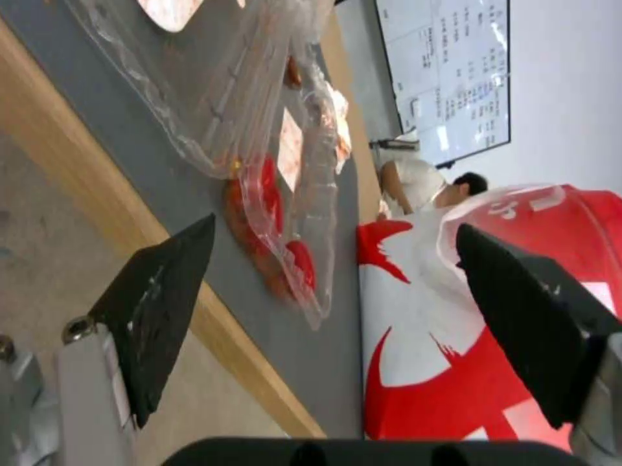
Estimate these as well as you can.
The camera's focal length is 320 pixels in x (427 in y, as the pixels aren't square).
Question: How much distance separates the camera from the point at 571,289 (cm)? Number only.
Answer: 8.3

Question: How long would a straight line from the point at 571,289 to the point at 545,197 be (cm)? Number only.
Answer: 31.7

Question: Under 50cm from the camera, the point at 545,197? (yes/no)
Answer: Yes.

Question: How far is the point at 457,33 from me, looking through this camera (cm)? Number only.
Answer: 278.0

